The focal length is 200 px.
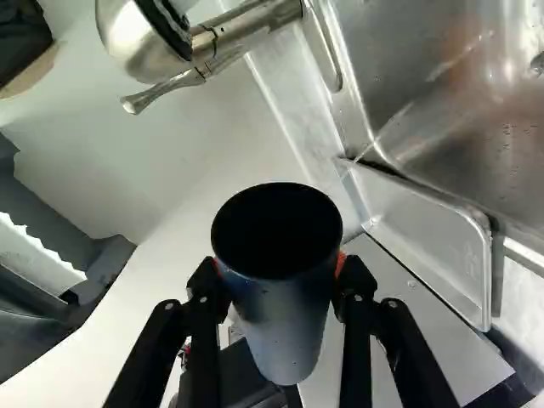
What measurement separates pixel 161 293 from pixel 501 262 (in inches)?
27.06

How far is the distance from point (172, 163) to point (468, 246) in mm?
500

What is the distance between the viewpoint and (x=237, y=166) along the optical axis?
44.9 centimetres

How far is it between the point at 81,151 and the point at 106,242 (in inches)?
7.47

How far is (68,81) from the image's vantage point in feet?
1.059

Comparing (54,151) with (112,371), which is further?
(112,371)

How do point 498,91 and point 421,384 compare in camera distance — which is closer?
point 421,384

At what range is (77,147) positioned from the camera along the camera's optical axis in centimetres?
36.8

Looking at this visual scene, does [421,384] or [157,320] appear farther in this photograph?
[157,320]

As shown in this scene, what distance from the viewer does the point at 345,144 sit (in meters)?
0.417

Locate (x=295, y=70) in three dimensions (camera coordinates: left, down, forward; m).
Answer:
(-0.027, -0.255, 0.366)

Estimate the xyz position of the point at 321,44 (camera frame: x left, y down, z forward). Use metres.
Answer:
(-0.057, -0.229, 0.278)

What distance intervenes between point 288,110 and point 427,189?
0.923 feet

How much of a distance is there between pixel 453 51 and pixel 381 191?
0.217 metres

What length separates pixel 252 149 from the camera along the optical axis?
1.446 feet

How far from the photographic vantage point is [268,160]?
46.0cm

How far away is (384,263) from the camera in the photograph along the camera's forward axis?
1.461 feet

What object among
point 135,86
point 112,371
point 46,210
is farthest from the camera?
point 112,371

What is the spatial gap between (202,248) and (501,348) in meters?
0.599

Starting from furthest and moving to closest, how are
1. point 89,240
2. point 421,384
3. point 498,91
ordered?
1. point 89,240
2. point 498,91
3. point 421,384

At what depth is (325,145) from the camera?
441 millimetres

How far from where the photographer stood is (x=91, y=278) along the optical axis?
0.343 metres

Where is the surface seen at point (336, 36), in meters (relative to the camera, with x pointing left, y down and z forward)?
(-0.071, -0.223, 0.257)
